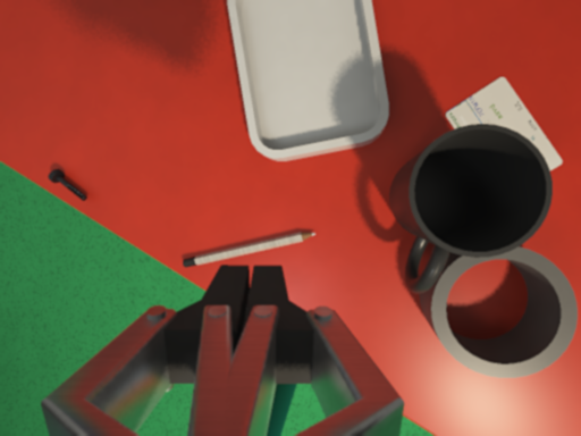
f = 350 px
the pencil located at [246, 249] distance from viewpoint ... 327mm.
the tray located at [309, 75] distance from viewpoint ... 317mm.
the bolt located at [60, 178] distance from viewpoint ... 356mm.
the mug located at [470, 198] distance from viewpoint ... 296mm.
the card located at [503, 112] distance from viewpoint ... 293mm.
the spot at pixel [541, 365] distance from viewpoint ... 251mm.
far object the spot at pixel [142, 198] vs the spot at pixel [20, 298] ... The spot at pixel [20, 298].
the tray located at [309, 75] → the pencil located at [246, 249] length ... 167mm.
